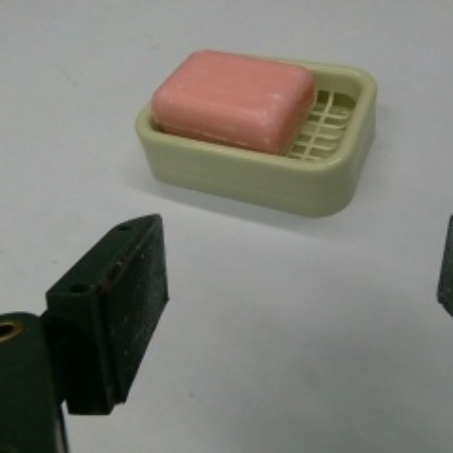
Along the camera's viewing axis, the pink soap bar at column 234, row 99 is 20.5 centimetres out.
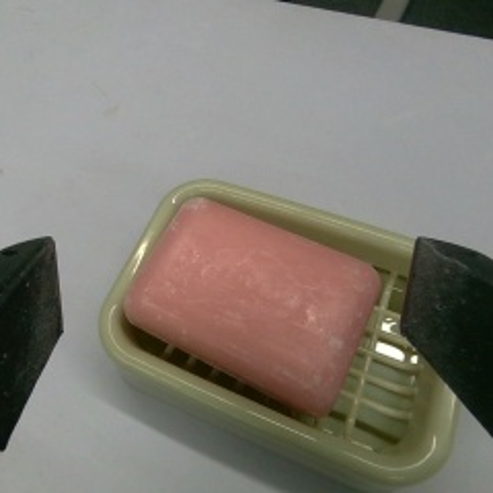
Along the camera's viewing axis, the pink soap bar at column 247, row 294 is 14.7 centimetres out.
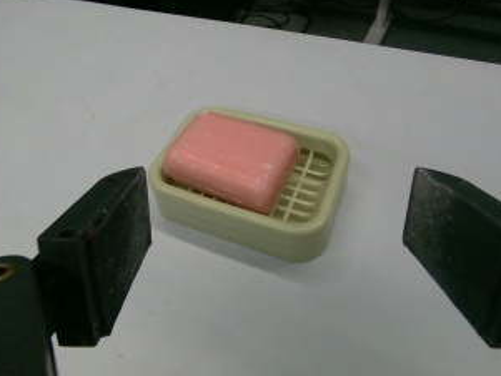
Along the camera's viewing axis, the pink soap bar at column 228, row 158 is 22.3 centimetres out.
